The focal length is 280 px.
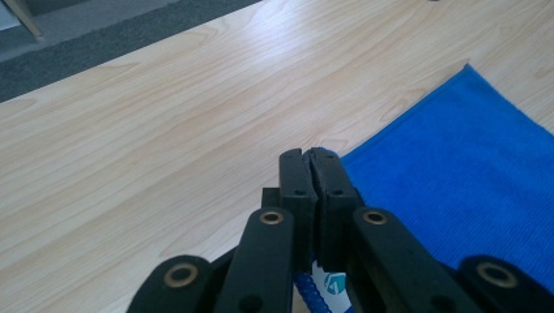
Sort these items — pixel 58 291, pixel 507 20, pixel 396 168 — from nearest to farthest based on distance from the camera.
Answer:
pixel 58 291 < pixel 396 168 < pixel 507 20

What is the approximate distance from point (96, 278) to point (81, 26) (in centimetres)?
129.8

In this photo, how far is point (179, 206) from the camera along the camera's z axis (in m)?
0.194

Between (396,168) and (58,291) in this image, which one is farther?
(396,168)

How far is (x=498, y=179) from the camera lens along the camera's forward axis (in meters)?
0.215

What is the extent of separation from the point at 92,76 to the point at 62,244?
145mm

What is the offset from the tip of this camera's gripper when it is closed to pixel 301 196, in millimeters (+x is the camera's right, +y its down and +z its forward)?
(-3, 4, -32)

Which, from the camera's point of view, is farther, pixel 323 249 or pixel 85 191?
pixel 85 191

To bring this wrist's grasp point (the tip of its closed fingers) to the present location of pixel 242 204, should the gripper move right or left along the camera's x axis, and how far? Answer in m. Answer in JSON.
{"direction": "left", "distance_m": 0.034}

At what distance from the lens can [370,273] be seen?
63mm

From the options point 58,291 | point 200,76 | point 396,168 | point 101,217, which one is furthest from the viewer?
point 200,76

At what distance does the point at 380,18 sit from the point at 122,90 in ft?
0.884

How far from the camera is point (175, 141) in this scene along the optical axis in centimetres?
21.9

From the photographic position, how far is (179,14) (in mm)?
1173

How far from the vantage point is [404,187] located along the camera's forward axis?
0.208 m

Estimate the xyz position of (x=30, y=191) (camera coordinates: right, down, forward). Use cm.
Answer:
(-17.0, 2.4, 19.4)

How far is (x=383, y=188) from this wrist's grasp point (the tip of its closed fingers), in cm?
11.6

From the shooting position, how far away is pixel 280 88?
25.0 centimetres

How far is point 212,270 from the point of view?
0.060 m

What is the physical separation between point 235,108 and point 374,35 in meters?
0.168

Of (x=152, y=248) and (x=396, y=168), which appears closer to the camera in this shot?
(x=152, y=248)

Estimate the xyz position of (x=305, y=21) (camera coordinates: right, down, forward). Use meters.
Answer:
(0.029, -0.142, 0.296)

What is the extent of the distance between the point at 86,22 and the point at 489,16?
1343 mm

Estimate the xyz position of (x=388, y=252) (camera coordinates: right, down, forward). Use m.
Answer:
(0.024, 0.020, 0.060)

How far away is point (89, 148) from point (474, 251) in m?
0.283

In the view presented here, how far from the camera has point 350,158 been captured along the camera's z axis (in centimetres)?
21.8

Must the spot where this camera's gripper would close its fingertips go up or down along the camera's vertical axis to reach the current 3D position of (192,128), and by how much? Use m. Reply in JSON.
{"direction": "up", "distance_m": 0.030}
